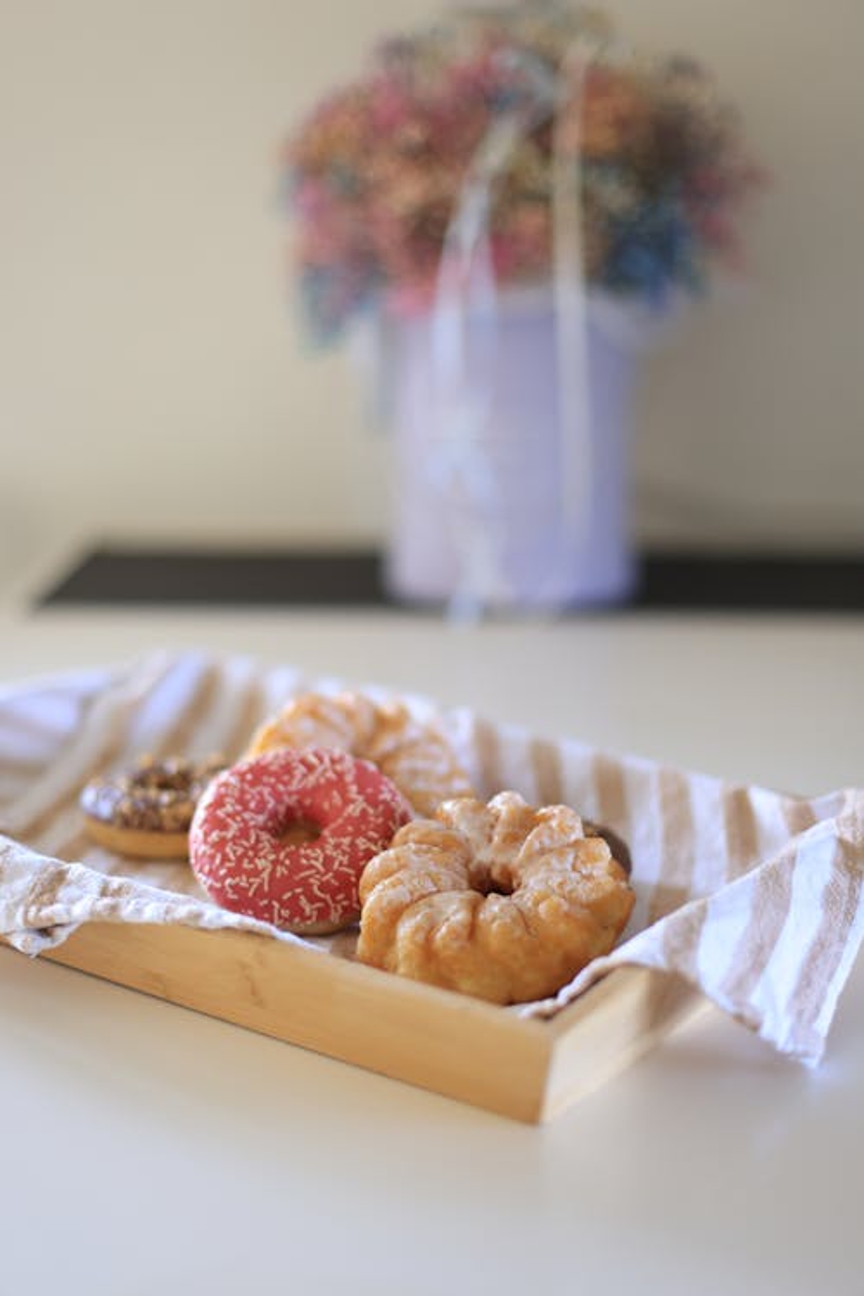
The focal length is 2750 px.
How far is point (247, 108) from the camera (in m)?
1.82
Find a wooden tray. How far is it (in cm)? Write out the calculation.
Pixel: (394, 1011)
Edges: (47, 954), (654, 1042)
Span in pixels = sqrt((654 - 47)**2 + (1042 - 954)**2) = 613 px
Real span ~ 20.7 cm
Depth = focal length * real span / span in pixels = 2750 * 20.7 / 613 = 92.9 cm
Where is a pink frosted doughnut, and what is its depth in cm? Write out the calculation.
Pixel: (272, 845)
Edges: (196, 873), (401, 795)
Span in pixels = sqrt((401 - 196)**2 + (873 - 795)**2) = 219 px
Real span ~ 8.3 cm
Depth = focal length * real span / span in pixels = 2750 * 8.3 / 219 = 104.2 cm
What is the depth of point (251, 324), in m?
1.86
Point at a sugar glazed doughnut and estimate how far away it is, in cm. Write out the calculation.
Pixel: (493, 899)
Edges: (362, 913), (631, 892)
Span in pixels = sqrt((631 - 362)**2 + (913 - 892)**2) = 270 px
Real span ~ 9.4 cm
Depth = focal length * real span / span in pixels = 2750 * 9.4 / 270 = 95.7 cm
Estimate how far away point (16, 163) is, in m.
1.86
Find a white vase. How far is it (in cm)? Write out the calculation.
Pixel: (512, 463)
Edges: (501, 605), (522, 294)
Span in pixels = sqrt((522 - 501)**2 + (605 - 294)**2) = 312 px
Real span ~ 18.6 cm
Depth = focal length * real span / span in pixels = 2750 * 18.6 / 312 = 163.9 cm
